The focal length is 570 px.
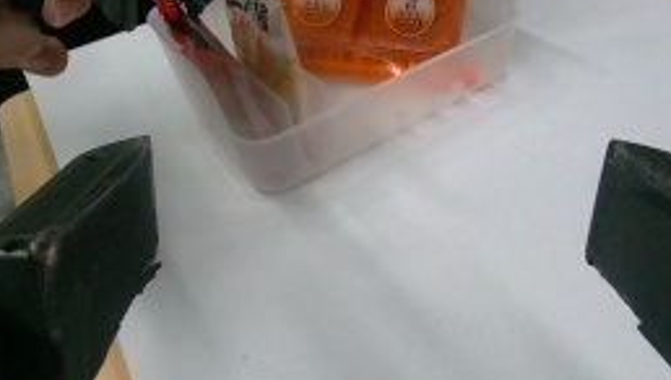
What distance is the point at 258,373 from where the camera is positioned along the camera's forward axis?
275mm

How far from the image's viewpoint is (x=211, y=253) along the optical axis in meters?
0.333

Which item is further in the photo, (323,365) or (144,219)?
(323,365)

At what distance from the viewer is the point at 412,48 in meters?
0.415

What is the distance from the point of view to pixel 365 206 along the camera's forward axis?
1.132ft

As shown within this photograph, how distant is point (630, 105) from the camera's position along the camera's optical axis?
37.9 centimetres

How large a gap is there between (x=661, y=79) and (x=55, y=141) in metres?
0.456

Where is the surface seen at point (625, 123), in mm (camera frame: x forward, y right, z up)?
(367, 186, 43)

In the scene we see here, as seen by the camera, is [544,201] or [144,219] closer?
[144,219]

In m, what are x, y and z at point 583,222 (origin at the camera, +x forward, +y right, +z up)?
(0.314, 0.135, -0.017)

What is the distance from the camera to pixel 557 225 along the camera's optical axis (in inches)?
12.42

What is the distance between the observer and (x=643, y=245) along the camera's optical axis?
3.15 inches

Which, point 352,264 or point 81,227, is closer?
point 81,227

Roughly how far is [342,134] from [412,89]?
56mm

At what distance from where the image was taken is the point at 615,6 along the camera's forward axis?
18.74 inches

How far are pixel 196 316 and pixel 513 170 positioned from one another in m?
0.204

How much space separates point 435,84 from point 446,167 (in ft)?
0.191

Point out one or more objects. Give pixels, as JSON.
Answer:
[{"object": "clear plastic container", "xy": [378, 110]}]
